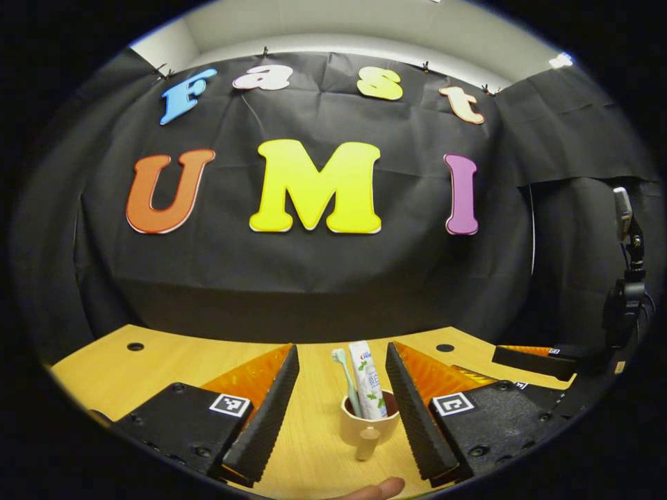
I want to know how far the surface at (228, 164) is from the camera.
0.507 m
Along the viewing direction, how far away is the surface at (232, 235)?
0.496 m
depth from camera for the surface at (379, 187)
0.571 m
Tell which is farther away: the surface at (490, 206) or the surface at (301, 297).
the surface at (490, 206)
What's the distance to the surface at (262, 392) from the camera position?
0.076 m
I'd like to know the distance between the surface at (379, 187) and the surface at (360, 252).
0.206 m
